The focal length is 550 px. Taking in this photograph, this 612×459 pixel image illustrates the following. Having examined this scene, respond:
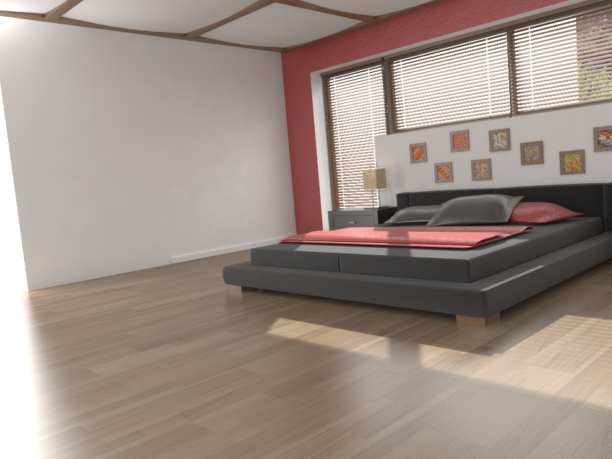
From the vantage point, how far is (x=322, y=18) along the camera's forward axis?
5.42 metres

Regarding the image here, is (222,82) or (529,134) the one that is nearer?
(529,134)

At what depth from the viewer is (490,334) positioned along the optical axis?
261 cm

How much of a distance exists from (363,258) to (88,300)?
2.28m

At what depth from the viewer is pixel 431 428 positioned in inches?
67.7

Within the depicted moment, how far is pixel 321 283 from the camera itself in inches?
137

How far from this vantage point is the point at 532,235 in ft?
11.9

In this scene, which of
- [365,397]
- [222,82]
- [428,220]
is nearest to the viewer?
[365,397]

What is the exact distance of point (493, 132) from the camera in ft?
16.8

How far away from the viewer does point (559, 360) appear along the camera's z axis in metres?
2.20

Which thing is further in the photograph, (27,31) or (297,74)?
(297,74)

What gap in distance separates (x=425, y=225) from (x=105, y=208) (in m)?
3.15

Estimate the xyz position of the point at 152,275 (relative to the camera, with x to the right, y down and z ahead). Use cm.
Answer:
(-148, 45, 529)

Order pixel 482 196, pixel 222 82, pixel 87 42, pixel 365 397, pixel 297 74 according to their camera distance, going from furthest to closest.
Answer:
pixel 297 74 → pixel 222 82 → pixel 87 42 → pixel 482 196 → pixel 365 397

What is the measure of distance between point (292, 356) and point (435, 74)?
13.7 feet

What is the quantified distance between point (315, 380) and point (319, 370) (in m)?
0.12

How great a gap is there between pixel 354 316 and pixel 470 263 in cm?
72

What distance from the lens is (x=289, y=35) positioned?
5.81 metres

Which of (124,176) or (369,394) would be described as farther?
(124,176)

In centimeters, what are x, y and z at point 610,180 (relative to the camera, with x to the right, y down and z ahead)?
(247, -40, 446)

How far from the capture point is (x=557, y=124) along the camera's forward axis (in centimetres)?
470

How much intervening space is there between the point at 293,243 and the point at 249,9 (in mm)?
2234

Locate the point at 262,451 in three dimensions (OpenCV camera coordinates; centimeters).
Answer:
(-13, 67, 167)
